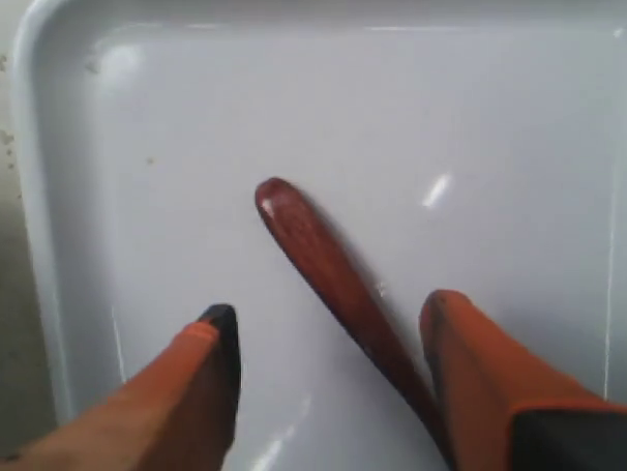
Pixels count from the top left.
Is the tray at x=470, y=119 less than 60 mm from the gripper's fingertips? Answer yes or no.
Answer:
No.
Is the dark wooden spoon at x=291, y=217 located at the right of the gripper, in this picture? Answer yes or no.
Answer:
No.
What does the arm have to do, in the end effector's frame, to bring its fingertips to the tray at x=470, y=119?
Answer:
40 mm right / 44 mm up / 48 mm forward.
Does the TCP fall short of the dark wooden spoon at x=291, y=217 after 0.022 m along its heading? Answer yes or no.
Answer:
Yes.
